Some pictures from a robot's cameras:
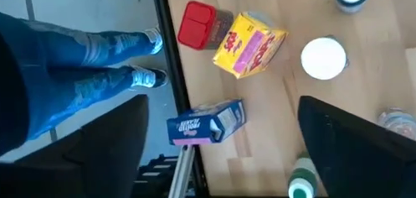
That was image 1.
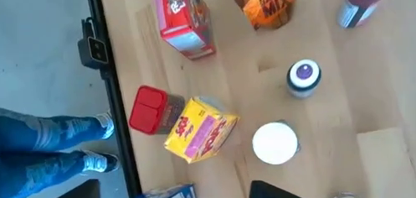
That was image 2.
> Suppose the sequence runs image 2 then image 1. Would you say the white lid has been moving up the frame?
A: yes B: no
A
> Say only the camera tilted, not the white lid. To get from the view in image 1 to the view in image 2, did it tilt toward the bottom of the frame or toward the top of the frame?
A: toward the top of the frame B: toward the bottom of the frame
A
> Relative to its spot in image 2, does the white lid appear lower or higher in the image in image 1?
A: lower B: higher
B
